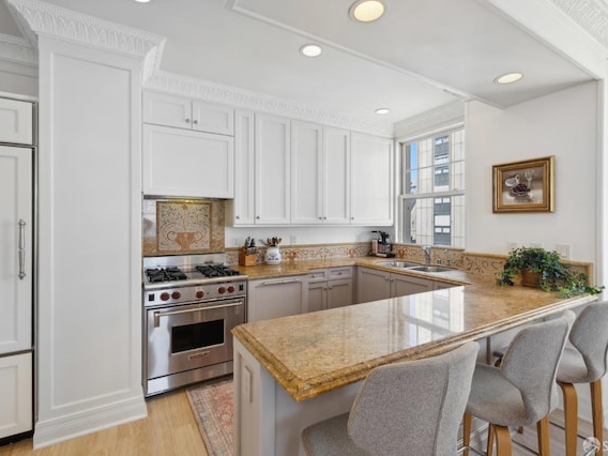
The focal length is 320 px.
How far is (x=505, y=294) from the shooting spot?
2.01 m

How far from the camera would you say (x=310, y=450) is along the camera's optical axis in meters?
1.03

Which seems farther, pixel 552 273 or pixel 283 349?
pixel 552 273

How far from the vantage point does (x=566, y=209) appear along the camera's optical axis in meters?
2.29

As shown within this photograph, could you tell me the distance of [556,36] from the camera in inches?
67.1

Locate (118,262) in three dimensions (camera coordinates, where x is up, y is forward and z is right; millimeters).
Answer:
(-235, 2178, -1246)

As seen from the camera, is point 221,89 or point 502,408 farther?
point 221,89

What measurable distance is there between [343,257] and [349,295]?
0.69 meters

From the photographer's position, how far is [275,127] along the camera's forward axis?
3338 mm

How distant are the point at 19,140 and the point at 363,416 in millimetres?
2409

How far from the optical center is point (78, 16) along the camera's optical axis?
1.98 meters

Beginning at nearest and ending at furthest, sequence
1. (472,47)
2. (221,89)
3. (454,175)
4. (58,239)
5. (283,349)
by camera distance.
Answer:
1. (283,349)
2. (472,47)
3. (58,239)
4. (221,89)
5. (454,175)

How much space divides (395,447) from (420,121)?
3.63 m

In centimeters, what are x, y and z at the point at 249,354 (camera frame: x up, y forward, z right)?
(-48, 120, -20)

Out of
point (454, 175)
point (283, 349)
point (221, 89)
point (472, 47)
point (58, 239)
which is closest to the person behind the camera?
point (283, 349)

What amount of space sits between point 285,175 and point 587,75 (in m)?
2.51

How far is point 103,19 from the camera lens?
2.03m

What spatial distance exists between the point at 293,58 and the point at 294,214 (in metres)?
1.54

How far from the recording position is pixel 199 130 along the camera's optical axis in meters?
2.94

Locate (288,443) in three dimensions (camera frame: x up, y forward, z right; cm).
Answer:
(-81, 119, -6)

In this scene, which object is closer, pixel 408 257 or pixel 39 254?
pixel 39 254

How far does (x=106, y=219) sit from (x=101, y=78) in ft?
3.02

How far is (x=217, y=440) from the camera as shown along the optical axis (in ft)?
6.61
